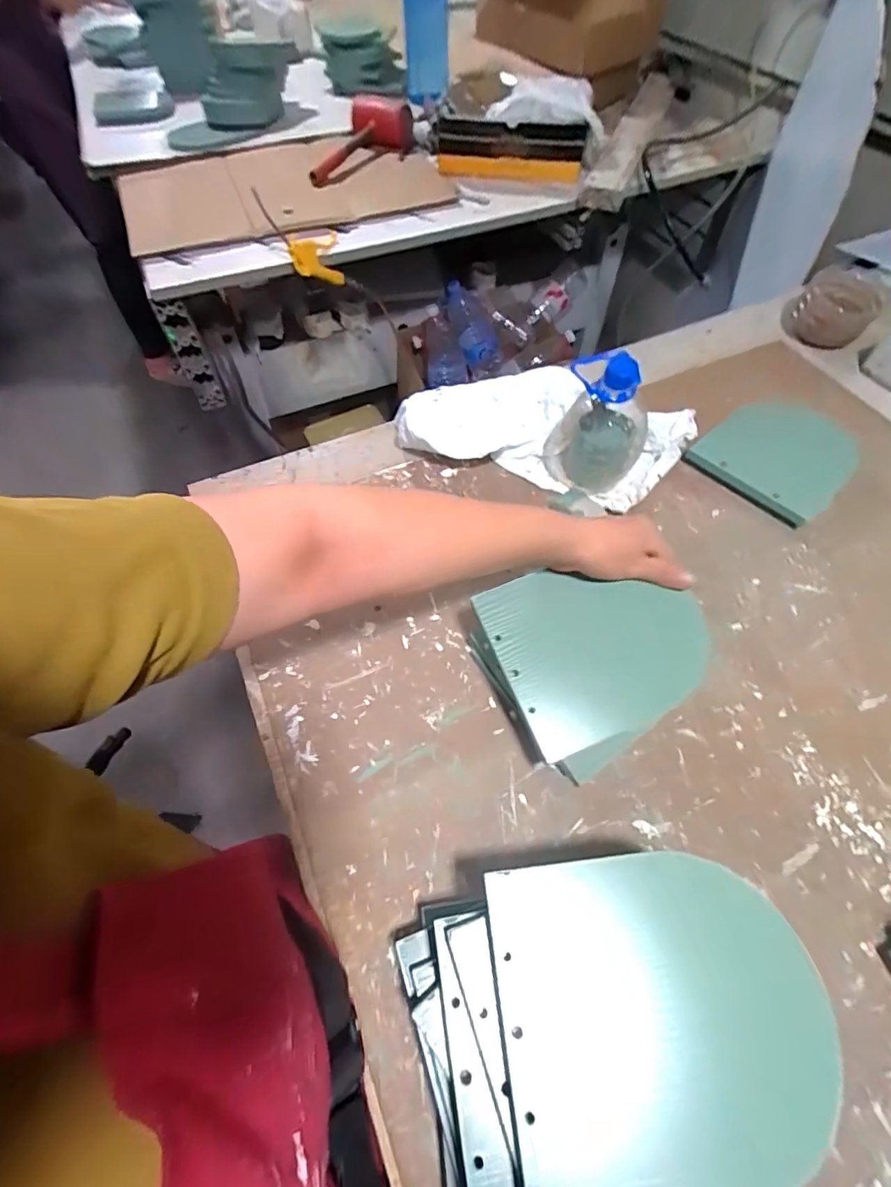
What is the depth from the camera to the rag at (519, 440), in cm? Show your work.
Edge pixels: (414, 394), (670, 470)
Real size across the line of sight: about 31.8 cm
Size in pixels = sqrt((670 - 414)^2 + (470 - 394)^2) = 267 px
Focal length: about 510 px
Distance from the camera = focal length * real size / size in pixels = 510 * 31.8 / 267 = 60.7 cm
